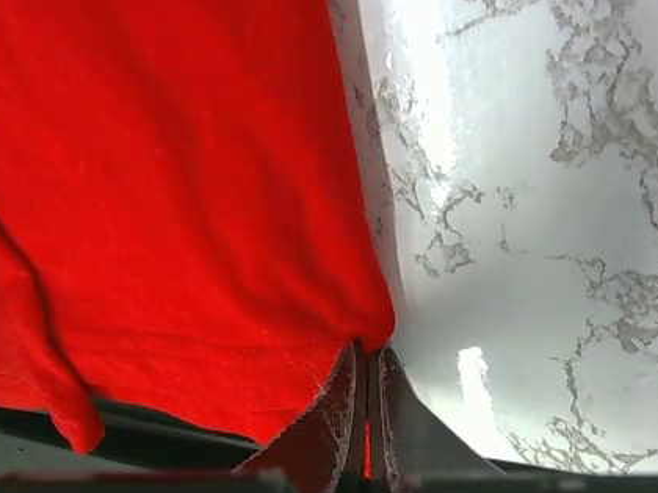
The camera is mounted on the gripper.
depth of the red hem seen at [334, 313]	143 millimeters
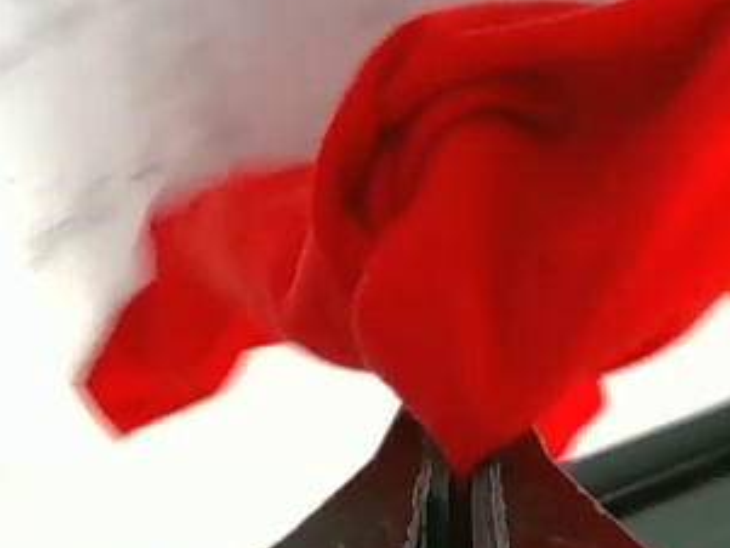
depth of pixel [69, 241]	333 millimeters
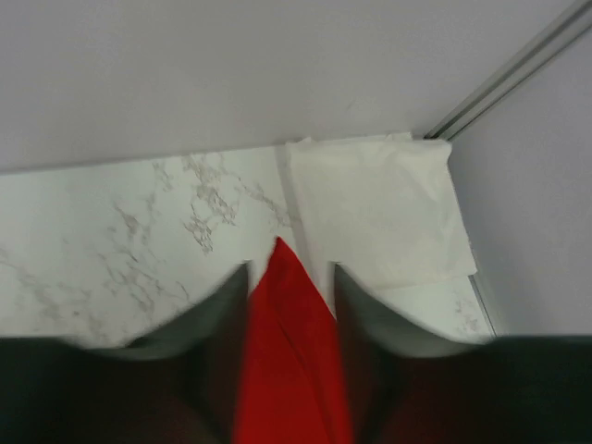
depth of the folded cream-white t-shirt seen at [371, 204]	525 millimeters
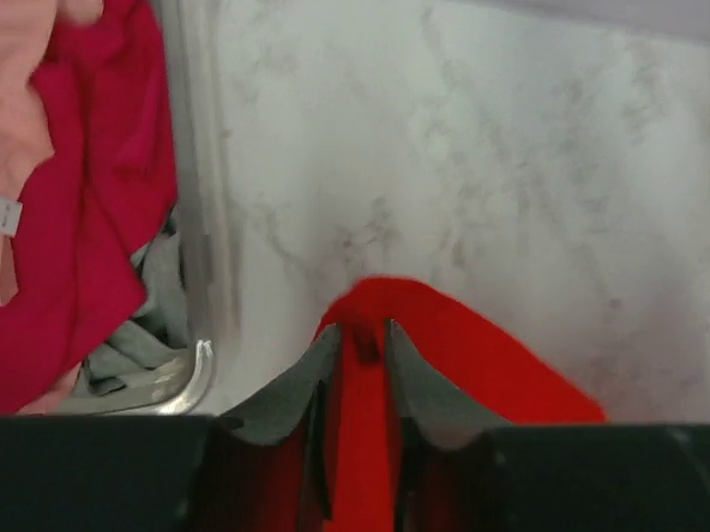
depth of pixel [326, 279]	430 millimeters
